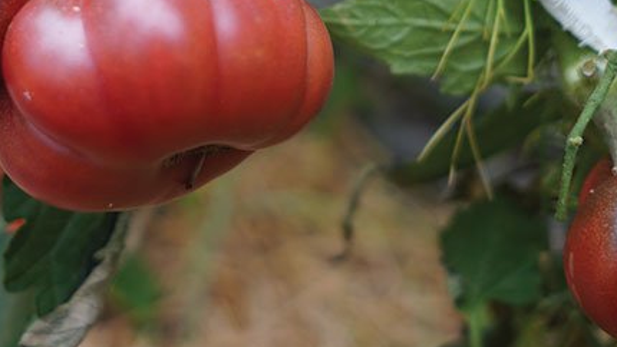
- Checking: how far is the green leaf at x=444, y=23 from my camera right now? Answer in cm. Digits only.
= 50.2
